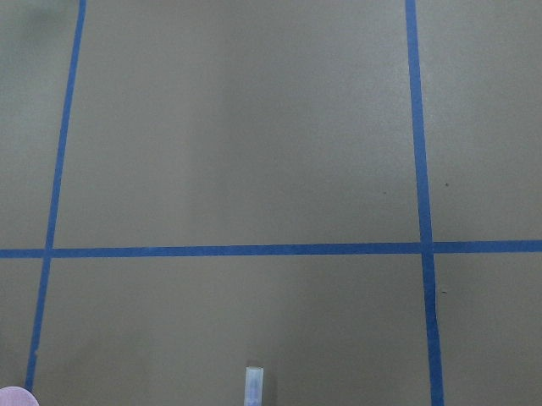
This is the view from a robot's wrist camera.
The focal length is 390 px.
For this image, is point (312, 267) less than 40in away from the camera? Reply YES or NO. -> YES
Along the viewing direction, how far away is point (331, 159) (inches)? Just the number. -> 15.1
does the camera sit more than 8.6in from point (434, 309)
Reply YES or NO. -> YES
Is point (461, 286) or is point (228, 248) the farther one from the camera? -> point (228, 248)
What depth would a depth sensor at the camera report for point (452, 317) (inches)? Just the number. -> 13.0
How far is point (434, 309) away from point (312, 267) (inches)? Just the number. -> 4.3
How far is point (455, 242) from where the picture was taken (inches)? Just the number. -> 13.5
